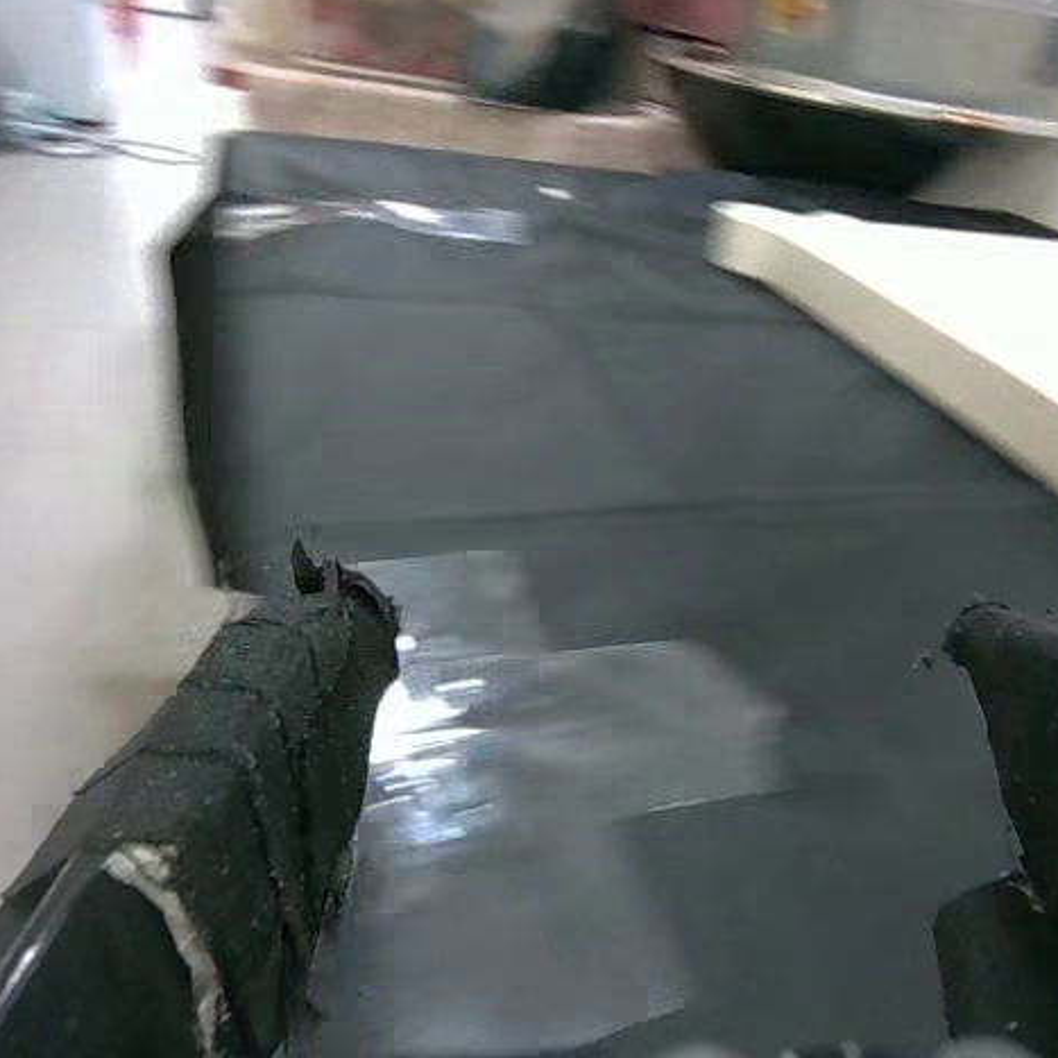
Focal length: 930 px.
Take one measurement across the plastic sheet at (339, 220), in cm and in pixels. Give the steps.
Real size ≈ 19.2 cm
Endpoints: (216, 220), (528, 222)
Apparent size = √((528 − 216)² + (222 − 220)²) = 312 px
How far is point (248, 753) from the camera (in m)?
0.07
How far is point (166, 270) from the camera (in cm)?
73.5
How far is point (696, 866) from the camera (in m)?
0.20
